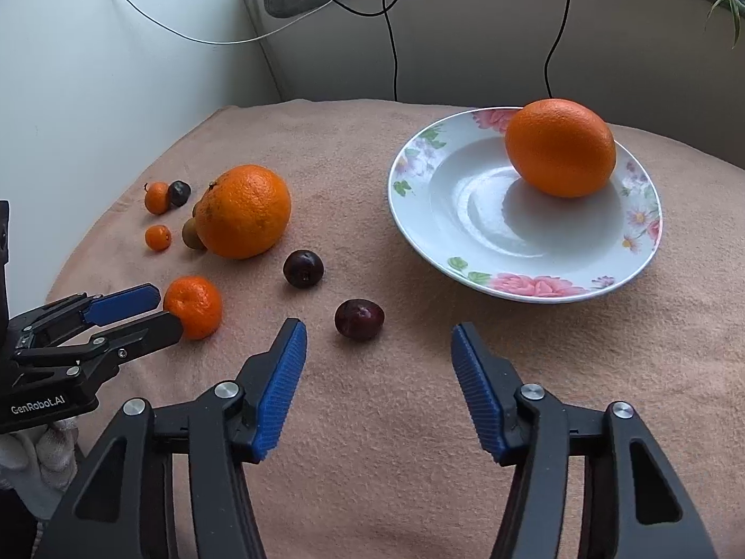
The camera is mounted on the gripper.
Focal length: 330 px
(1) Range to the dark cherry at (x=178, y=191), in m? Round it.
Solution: About 0.30 m.
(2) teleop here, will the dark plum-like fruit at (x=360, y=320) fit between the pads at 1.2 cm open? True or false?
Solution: False.
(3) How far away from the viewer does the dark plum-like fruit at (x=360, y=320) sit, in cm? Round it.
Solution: About 15 cm.
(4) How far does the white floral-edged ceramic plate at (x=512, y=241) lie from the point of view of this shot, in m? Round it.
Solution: About 0.18 m.
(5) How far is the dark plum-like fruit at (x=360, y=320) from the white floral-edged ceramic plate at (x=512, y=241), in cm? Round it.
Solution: About 10 cm.
